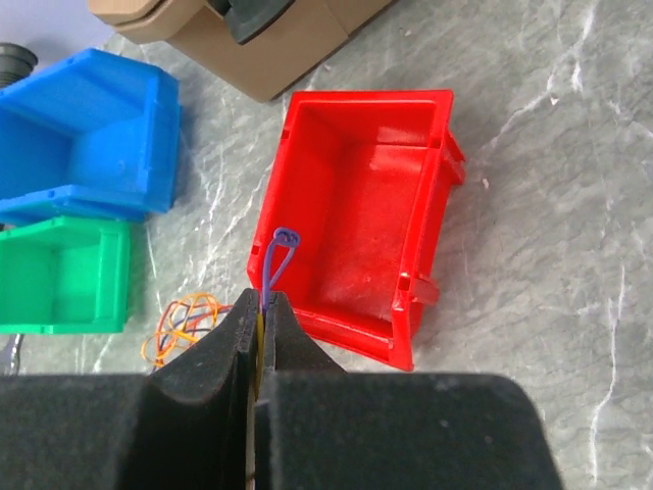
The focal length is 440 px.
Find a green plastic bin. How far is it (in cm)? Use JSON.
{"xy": [59, 267], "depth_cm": 57.7}
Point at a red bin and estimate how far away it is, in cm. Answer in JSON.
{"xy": [368, 160], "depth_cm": 37.5}
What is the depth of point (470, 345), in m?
0.31
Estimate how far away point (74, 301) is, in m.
0.55
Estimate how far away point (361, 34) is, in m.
0.40
